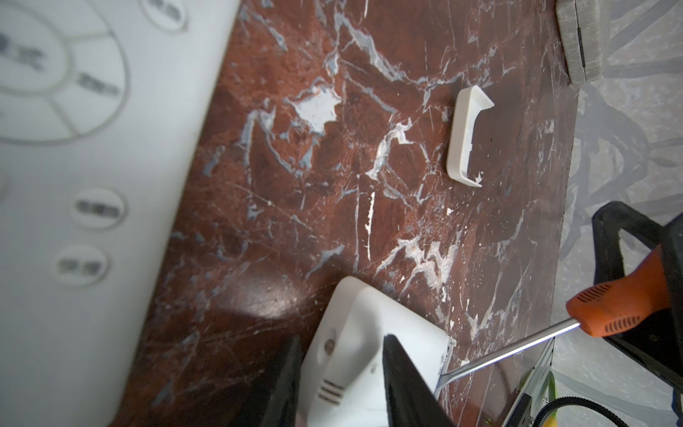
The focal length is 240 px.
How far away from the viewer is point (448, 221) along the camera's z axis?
16.9 centimetres

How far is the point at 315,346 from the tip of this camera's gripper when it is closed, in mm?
10

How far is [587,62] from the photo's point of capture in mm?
325

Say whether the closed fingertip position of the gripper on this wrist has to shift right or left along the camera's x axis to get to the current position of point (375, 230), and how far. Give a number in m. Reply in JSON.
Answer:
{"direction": "right", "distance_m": 0.019}

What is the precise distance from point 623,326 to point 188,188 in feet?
0.783

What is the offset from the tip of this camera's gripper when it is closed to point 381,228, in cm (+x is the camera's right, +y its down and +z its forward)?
(2.2, -4.3, 3.0)

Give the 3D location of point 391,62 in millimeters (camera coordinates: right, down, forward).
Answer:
(25, -68, 116)

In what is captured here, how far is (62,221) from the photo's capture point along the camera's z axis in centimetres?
4.3

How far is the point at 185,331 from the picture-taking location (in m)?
0.072

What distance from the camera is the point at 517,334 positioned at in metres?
0.327

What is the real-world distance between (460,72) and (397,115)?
7.4cm

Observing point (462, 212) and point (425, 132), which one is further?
point (462, 212)

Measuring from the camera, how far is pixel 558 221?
1.414 feet

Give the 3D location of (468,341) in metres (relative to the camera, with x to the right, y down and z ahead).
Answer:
(0.115, 0.108, 0.216)

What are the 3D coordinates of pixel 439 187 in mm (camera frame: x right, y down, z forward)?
(65, -15, 157)

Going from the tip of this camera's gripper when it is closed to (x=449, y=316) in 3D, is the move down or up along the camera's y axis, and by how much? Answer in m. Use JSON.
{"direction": "down", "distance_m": 0.024}

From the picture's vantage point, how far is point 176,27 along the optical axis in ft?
0.165

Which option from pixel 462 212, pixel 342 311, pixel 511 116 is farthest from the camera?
pixel 511 116

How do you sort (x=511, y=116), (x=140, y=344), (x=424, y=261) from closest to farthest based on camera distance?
(x=140, y=344), (x=424, y=261), (x=511, y=116)

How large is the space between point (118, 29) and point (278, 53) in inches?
1.80

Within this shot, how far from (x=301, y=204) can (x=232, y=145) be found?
30mm

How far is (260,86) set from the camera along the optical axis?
7.9 cm

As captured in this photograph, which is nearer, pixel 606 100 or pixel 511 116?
pixel 511 116

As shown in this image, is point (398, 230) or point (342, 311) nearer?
point (342, 311)

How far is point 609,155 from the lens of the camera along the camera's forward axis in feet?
1.455

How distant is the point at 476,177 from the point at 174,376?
0.211 meters

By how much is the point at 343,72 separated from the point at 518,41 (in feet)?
0.715
